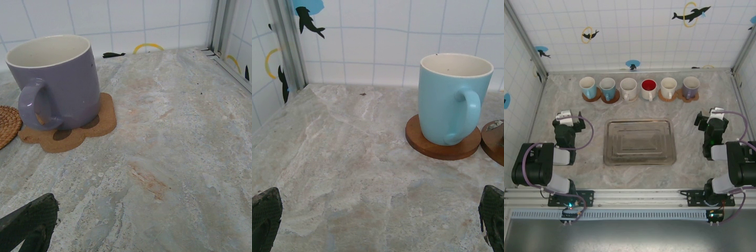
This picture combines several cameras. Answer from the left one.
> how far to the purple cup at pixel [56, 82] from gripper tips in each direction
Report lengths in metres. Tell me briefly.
Move 0.100 m to the left, 0.024 m up and 0.131 m forward.
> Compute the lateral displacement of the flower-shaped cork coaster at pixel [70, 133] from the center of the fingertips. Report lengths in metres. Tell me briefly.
I'd say 0.105 m to the left.
